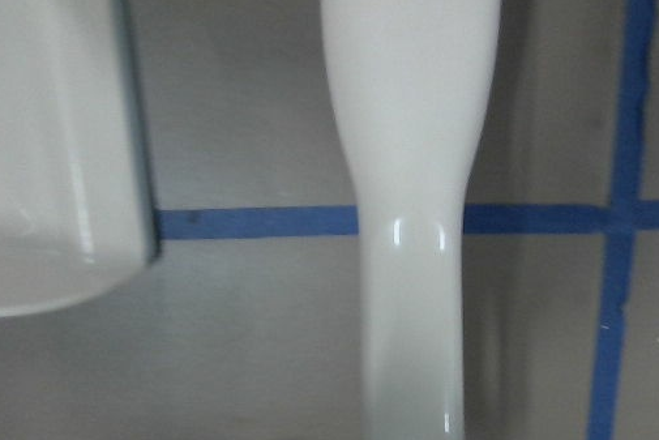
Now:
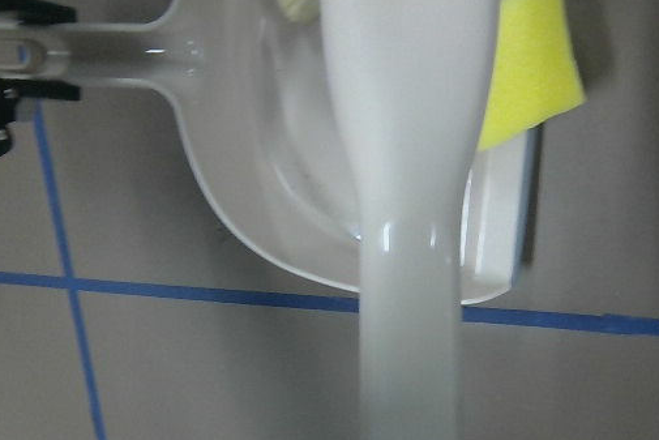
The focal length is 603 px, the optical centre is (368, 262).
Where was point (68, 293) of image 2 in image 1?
out of view
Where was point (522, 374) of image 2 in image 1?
out of view
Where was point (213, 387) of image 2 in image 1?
out of view
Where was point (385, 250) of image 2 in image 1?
moved
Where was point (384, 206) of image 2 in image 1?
moved
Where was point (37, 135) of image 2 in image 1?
out of view
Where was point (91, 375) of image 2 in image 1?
out of view
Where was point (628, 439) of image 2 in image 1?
out of view
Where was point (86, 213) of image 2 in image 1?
out of view
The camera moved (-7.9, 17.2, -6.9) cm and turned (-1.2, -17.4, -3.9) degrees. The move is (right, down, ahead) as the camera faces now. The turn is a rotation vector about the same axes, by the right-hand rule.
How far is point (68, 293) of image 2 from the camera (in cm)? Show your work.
Same point in image 1: out of view, so can't triangulate
Depth by eye ≈ 44.9 cm
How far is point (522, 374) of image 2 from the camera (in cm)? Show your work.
Same point in image 1: out of view, so can't triangulate
Depth by eye ≈ 36.1 cm
